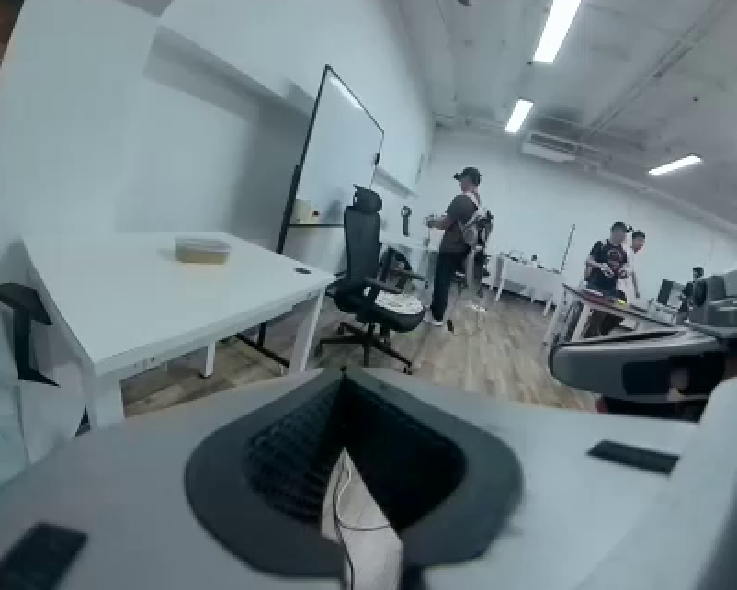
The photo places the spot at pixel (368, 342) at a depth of 1.87 m.
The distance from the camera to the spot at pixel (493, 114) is 4.08 m.
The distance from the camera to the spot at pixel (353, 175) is 1.87 m.
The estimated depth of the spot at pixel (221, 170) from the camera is 1.15 m.
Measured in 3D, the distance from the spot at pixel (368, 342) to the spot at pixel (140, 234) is 1.45 m.
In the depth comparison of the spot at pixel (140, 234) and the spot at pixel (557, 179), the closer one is the spot at pixel (140, 234).
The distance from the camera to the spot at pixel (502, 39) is 2.12 m.
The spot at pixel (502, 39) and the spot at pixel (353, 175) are 2.50 m apart.
